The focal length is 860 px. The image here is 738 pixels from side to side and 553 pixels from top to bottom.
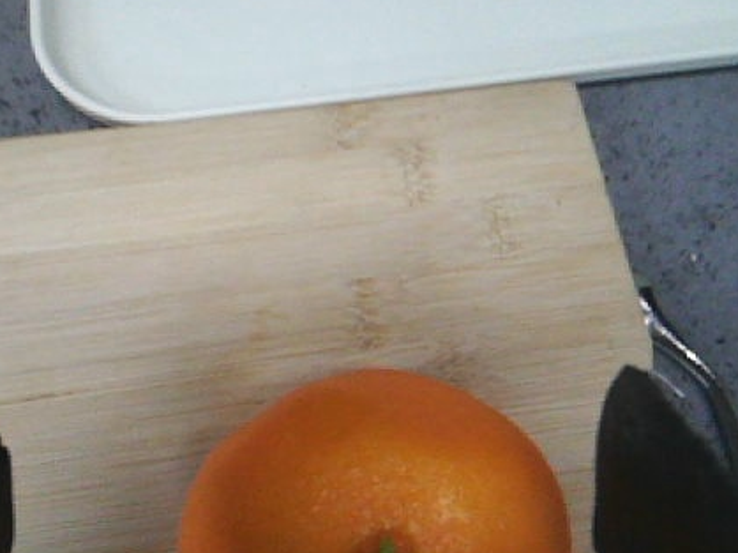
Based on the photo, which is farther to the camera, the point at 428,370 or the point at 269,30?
the point at 269,30

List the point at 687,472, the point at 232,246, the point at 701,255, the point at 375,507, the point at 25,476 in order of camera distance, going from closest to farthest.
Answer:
the point at 687,472 < the point at 375,507 < the point at 25,476 < the point at 232,246 < the point at 701,255

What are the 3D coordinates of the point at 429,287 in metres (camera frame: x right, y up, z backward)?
(0.016, -0.003, -0.222)

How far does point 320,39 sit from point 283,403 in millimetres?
135

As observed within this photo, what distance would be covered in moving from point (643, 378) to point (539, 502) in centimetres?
5.7

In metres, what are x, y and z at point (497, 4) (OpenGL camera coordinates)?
(0.039, 0.084, -0.270)

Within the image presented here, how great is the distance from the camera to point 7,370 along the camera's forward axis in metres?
0.21

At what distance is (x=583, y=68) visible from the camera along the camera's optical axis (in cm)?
24.9

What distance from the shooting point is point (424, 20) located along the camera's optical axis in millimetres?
266

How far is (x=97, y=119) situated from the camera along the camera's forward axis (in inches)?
9.25

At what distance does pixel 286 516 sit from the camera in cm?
14.7

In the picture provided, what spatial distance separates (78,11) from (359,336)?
13.3 centimetres

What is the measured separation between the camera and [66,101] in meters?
0.25

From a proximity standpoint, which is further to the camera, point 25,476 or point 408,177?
point 408,177

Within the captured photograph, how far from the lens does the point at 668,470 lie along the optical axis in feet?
0.30

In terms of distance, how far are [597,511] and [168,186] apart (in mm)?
152

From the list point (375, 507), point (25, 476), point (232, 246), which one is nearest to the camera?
point (375, 507)

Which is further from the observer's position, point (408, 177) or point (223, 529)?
point (408, 177)

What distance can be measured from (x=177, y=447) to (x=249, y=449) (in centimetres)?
5.2

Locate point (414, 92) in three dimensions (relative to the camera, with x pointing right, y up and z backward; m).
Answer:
(0.012, 0.051, -0.241)

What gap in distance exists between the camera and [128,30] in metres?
0.26

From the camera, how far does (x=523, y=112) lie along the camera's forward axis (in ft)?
0.79

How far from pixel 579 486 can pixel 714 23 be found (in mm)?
153
